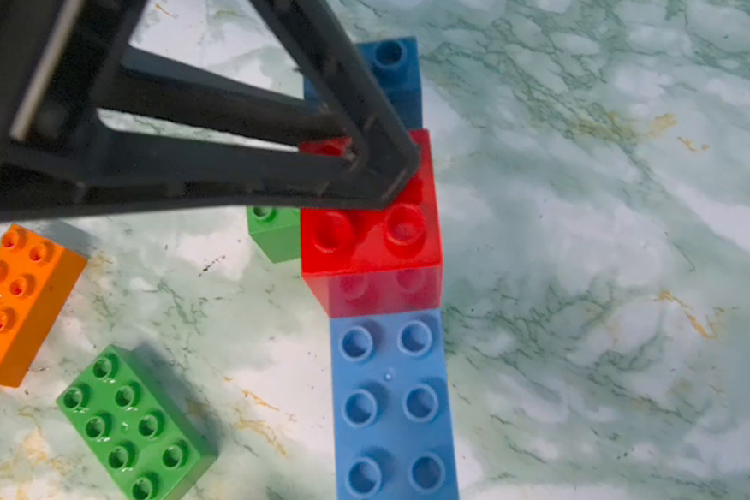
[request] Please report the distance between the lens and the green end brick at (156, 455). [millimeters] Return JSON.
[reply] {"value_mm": 228}
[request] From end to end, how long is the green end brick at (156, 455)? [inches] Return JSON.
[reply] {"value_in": 2.5}
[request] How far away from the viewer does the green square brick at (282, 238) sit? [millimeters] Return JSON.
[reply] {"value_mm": 242}
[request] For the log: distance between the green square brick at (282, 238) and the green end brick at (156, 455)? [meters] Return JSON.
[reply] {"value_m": 0.096}
